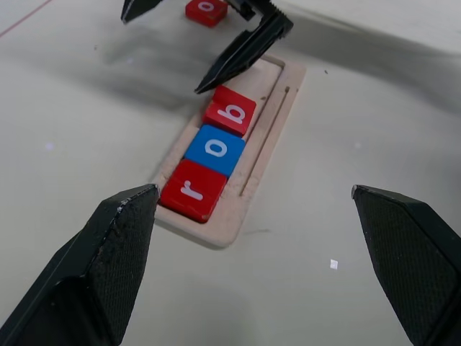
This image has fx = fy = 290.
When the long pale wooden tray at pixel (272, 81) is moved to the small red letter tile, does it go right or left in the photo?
Left.
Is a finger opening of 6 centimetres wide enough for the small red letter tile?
Yep.
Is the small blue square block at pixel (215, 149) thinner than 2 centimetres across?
Nope.
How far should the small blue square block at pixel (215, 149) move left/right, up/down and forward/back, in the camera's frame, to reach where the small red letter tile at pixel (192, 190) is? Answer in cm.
Left by 1.2 centimetres, down by 2.5 centimetres and back by 1.6 centimetres.
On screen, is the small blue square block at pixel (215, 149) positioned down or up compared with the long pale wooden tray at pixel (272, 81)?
Down.
